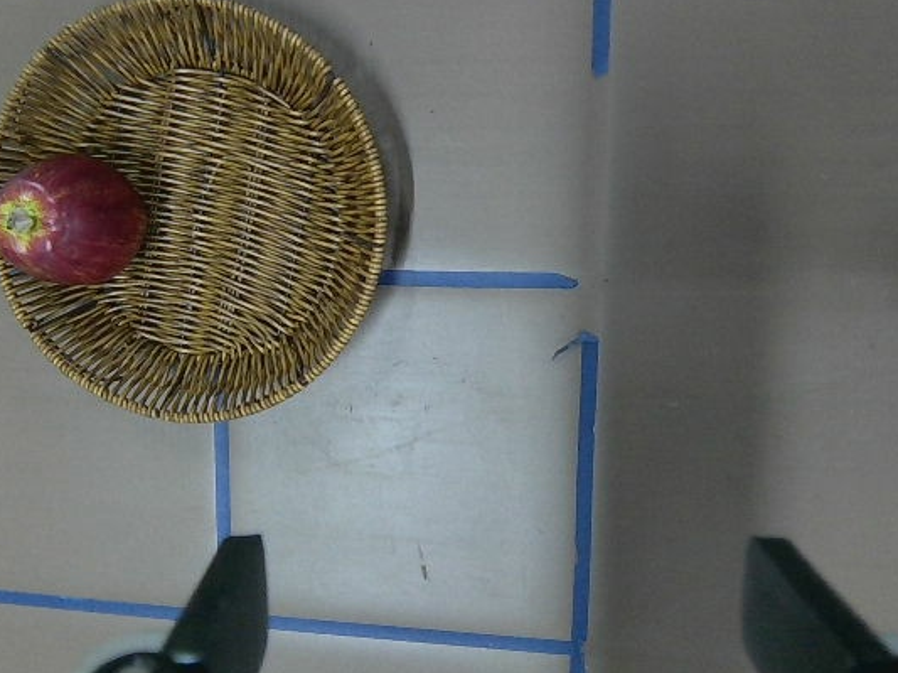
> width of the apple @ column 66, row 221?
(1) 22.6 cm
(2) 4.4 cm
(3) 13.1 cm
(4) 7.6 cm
(4)
